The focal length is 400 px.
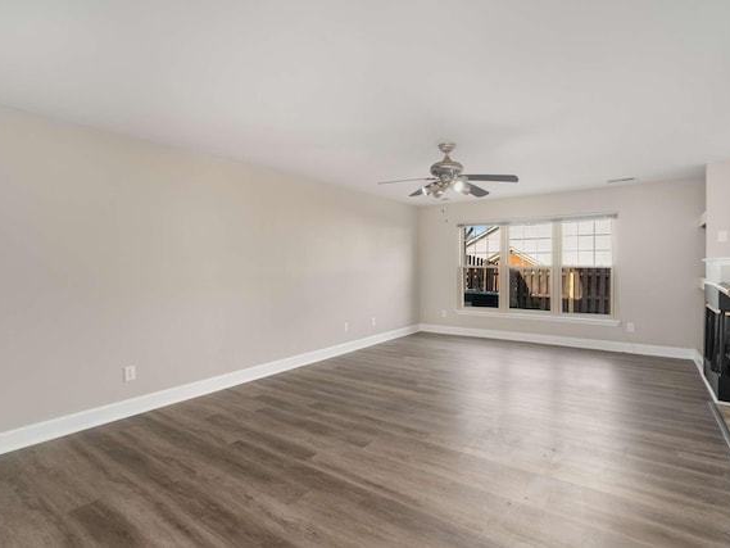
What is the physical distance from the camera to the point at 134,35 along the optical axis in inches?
79.9

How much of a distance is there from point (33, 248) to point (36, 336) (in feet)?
2.15

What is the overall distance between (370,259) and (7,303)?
172 inches

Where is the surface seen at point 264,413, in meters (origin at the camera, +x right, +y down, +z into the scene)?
(-0.87, 1.22, 3.50)

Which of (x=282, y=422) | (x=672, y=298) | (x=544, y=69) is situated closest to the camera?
(x=544, y=69)

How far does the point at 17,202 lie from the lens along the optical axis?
9.67 ft

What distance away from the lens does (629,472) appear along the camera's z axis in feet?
7.87

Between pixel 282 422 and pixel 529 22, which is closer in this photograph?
pixel 529 22

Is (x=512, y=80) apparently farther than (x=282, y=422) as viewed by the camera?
No

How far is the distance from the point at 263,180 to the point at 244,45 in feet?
8.60

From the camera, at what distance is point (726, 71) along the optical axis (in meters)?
2.28

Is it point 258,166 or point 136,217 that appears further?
point 258,166

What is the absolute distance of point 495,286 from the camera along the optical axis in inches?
276

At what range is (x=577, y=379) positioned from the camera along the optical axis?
4.37 meters

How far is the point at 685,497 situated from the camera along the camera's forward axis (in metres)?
2.13

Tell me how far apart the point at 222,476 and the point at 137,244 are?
7.23 ft

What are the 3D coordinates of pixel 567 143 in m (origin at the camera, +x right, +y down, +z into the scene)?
(1.89, -1.22, 3.68)

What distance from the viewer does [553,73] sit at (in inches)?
93.2

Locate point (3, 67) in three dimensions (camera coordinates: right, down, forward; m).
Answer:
(-2.08, -1.19, 2.36)

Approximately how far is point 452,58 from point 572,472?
2.55 meters

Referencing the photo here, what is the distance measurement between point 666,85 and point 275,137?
116 inches

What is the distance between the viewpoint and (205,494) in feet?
7.45

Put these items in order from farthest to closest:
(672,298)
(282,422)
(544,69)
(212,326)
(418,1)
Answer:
(672,298) > (212,326) > (282,422) > (544,69) > (418,1)
